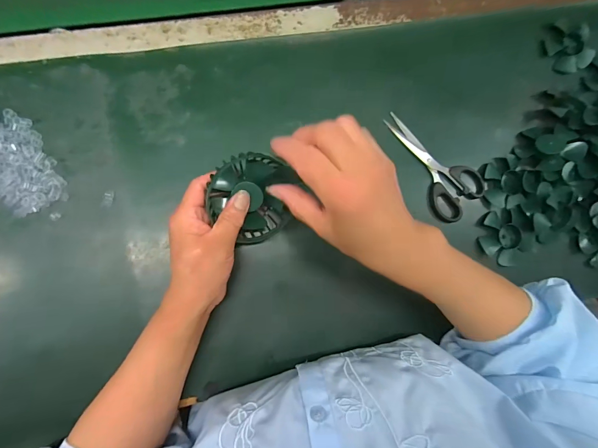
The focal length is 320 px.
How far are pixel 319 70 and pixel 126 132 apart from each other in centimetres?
23.6

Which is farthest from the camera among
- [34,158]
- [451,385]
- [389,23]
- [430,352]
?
[389,23]

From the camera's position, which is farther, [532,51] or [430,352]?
[532,51]

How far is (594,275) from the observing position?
43.7 cm

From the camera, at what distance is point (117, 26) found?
1.232 ft

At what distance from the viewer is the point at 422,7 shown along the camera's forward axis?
0.424 m

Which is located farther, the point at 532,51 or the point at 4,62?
the point at 532,51

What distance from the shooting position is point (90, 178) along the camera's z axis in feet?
1.168

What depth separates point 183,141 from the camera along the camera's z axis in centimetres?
37.1

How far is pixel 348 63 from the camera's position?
1.292 ft

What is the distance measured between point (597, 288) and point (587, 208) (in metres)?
0.123

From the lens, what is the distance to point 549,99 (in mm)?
438

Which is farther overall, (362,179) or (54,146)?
(54,146)

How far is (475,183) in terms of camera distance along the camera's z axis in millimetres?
415

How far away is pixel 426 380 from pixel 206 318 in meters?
0.208

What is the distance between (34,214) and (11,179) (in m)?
0.044

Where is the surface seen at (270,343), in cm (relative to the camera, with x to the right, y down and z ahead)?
(-3.3, 14.0, 37.5)

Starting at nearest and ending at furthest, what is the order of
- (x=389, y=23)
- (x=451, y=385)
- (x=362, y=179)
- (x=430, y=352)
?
1. (x=362, y=179)
2. (x=451, y=385)
3. (x=430, y=352)
4. (x=389, y=23)

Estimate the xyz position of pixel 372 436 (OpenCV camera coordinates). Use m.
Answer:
(0.054, 0.157, 0.237)

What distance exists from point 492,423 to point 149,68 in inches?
18.84

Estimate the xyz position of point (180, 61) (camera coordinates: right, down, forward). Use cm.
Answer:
(-13.9, -19.0, 37.5)

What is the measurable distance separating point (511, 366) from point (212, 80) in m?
0.425

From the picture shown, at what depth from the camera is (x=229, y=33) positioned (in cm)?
38.6
